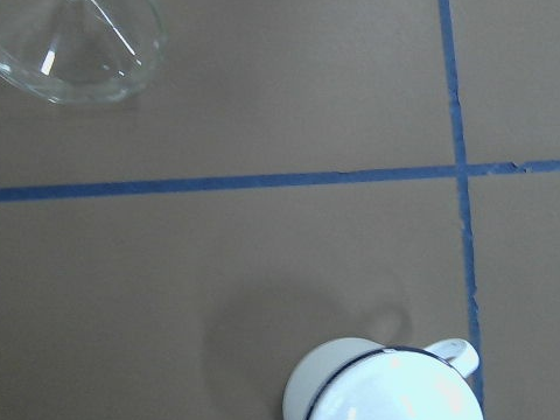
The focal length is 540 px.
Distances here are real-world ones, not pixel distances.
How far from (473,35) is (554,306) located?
216mm

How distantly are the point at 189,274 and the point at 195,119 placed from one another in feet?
0.348

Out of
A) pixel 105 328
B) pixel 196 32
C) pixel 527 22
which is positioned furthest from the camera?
pixel 527 22

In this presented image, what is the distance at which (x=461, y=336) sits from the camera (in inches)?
15.32

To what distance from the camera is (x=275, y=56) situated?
15.36 inches

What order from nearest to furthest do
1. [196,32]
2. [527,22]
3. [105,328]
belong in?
1. [105,328]
2. [196,32]
3. [527,22]

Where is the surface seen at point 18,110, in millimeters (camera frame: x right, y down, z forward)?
(-169, -64, 361)

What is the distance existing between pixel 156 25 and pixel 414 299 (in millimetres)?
263

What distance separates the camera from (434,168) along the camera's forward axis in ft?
1.308

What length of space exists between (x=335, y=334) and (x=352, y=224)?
79 mm

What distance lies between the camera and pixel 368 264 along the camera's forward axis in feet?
1.262

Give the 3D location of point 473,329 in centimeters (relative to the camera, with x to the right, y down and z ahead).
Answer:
(14.3, 8.8, 39.1)

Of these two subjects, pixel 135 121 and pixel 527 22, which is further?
pixel 527 22

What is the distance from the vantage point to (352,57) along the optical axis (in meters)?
0.399

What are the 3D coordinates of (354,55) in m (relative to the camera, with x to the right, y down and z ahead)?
(0.054, -0.112, 0.399)

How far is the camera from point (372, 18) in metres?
0.404

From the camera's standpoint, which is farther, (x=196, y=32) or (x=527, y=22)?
(x=527, y=22)

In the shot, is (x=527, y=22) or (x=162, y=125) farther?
(x=527, y=22)

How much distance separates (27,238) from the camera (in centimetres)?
35.4

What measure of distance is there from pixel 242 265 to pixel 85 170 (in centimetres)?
12.0

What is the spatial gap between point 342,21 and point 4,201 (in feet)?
0.859

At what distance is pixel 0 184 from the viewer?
1.165 feet

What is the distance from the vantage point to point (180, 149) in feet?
1.226
